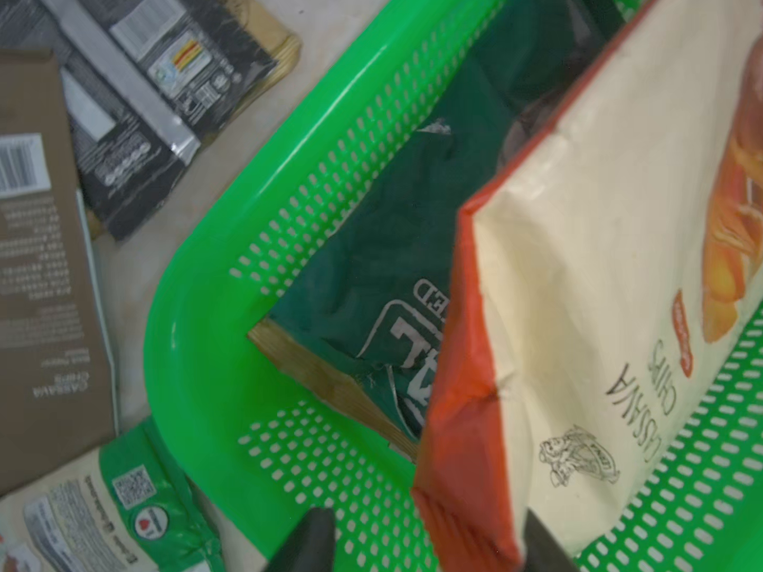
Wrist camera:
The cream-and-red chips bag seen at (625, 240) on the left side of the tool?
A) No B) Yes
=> A)
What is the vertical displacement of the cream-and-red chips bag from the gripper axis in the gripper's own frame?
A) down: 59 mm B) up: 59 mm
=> B)
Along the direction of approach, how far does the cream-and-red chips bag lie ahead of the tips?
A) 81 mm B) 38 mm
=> B)
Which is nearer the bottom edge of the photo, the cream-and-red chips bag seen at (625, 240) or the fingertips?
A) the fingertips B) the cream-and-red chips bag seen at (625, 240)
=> A)
